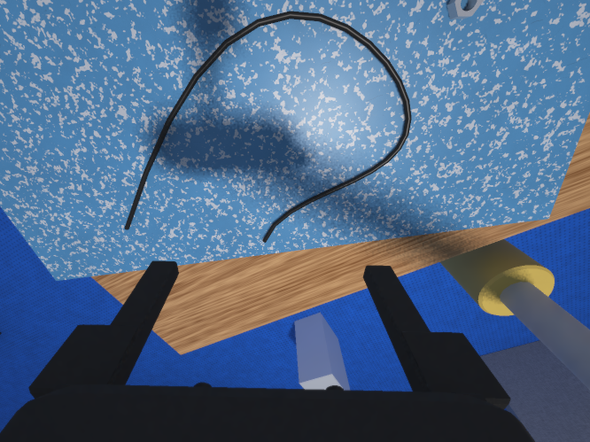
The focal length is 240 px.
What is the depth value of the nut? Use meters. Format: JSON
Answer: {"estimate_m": 0.197}
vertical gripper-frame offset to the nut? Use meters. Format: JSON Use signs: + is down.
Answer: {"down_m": -0.143}
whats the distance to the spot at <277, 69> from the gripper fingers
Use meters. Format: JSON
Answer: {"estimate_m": 0.185}
